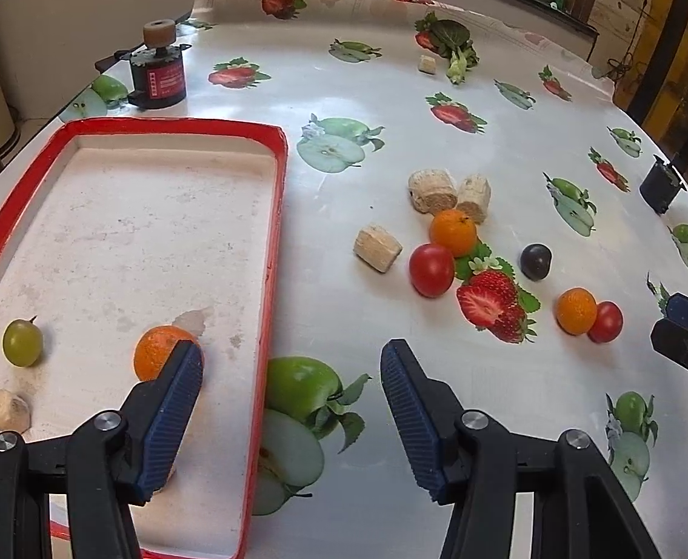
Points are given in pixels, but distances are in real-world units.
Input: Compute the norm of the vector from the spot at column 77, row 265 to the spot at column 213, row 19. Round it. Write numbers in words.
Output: fifty-one centimetres
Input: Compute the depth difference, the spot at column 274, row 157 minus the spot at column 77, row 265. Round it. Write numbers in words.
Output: nine centimetres
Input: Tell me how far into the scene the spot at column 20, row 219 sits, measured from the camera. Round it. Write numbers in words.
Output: twenty centimetres
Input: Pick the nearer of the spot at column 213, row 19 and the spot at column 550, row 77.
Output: the spot at column 213, row 19
